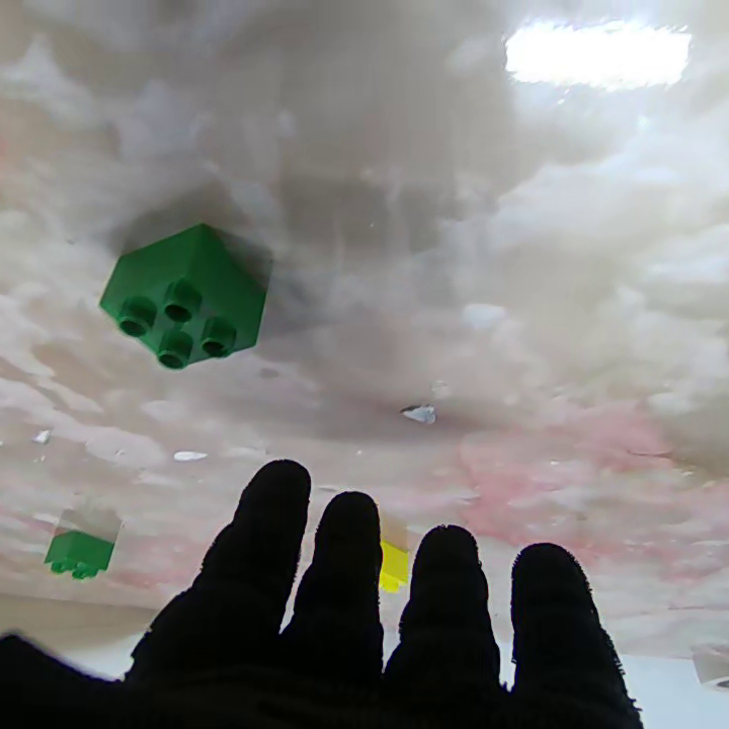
<question>I'm wondering whether the brick is less wide than 7.7cm. Write 1 for yes and 0 for no.</question>
<answer>1</answer>
<question>If I'm looking through this camera, how far away is the brick in centimeters? Roughly is fine.</question>
<answer>Approx. 14cm</answer>
